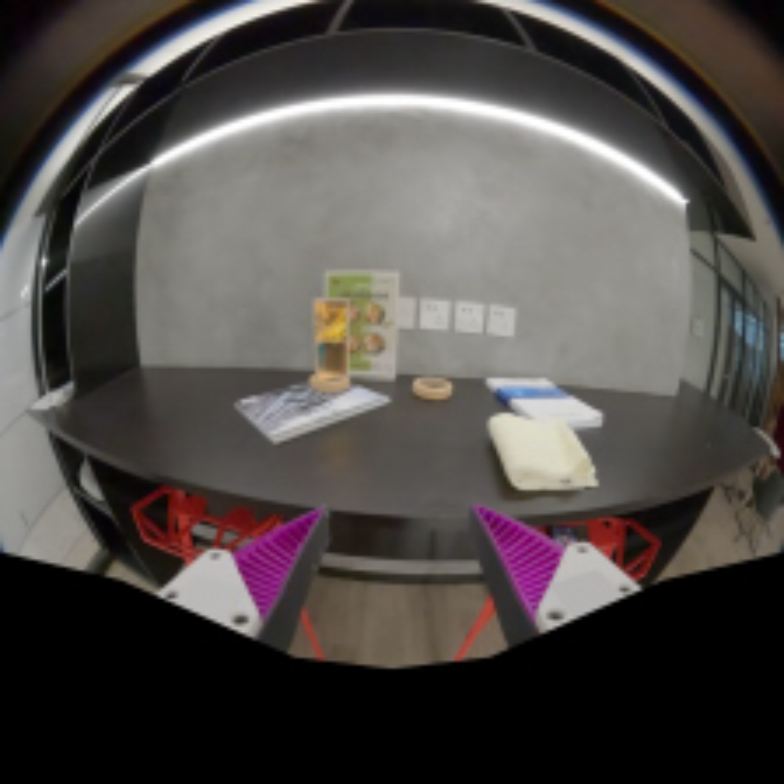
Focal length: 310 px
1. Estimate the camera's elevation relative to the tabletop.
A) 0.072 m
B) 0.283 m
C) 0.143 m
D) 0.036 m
B
